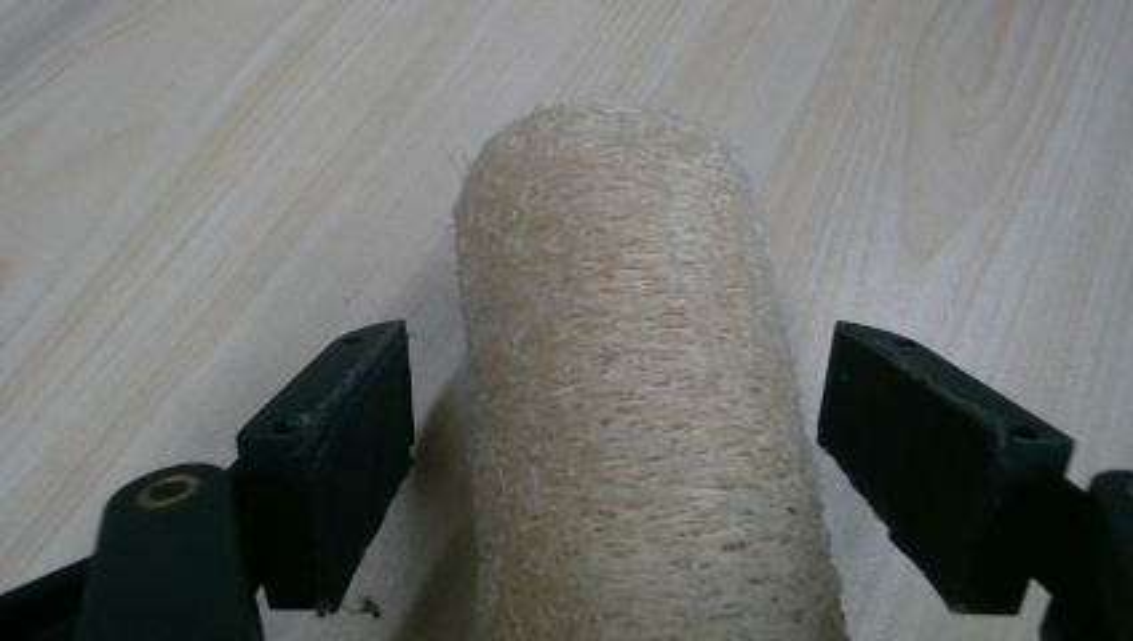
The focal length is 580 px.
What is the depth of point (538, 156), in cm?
7.5
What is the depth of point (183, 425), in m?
0.11
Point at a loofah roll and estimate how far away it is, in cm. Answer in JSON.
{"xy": [650, 532], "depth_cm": 6.0}
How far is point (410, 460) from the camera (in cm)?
10.4
